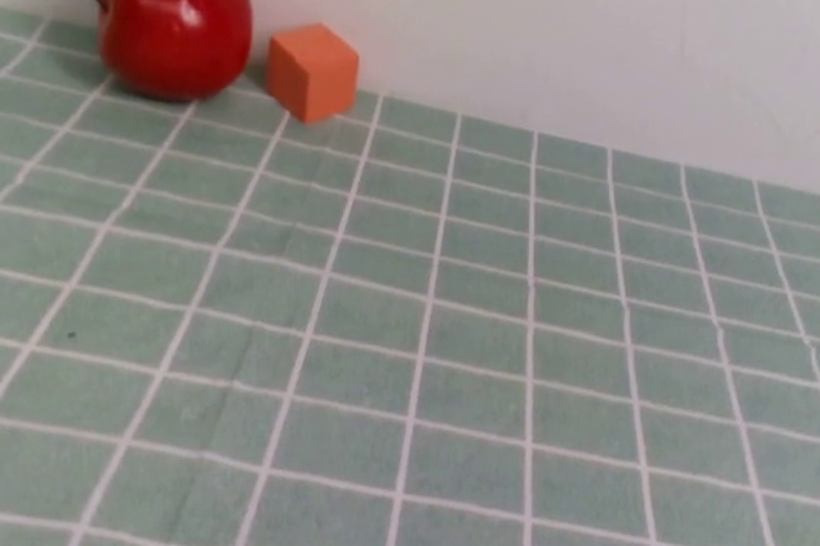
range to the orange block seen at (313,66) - 0.509 m.
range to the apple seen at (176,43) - 0.471 m.
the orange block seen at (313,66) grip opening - 0.050 m.
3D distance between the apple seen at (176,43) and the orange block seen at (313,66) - 0.073 m.
